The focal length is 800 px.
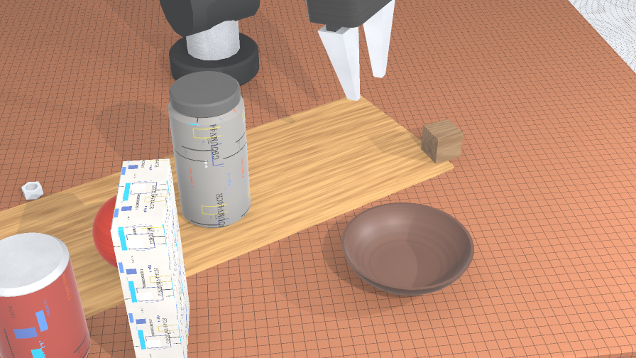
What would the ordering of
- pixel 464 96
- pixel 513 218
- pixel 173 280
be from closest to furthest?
pixel 173 280 → pixel 513 218 → pixel 464 96

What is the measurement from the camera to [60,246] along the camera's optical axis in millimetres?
652

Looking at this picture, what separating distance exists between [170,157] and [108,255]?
0.711 ft

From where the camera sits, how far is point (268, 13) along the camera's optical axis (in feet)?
4.159

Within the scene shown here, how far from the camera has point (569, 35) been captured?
120.1 centimetres

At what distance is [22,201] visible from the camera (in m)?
0.880

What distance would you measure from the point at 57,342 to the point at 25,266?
0.234 ft

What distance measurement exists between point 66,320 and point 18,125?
16.91 inches

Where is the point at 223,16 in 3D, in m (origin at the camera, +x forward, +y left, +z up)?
(1.029, 0.121, 0.208)

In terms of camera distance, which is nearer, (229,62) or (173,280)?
(173,280)

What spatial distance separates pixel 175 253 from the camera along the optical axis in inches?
25.78

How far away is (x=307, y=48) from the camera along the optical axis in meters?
1.170

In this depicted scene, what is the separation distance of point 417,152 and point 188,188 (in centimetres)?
29.0

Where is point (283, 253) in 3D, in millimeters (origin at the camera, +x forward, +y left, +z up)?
(810, 35, -75)

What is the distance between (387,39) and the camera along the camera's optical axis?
32.96 inches

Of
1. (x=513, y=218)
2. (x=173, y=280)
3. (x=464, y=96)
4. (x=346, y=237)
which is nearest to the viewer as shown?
(x=173, y=280)

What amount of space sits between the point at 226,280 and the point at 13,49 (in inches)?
23.68

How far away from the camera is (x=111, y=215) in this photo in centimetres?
75.1

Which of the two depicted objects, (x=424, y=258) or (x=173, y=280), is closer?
(x=173, y=280)

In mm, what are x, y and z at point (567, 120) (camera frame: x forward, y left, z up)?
(1011, -314, 74)

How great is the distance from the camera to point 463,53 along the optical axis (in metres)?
1.156

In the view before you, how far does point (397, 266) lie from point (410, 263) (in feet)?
0.044

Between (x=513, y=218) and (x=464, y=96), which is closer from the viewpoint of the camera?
(x=513, y=218)
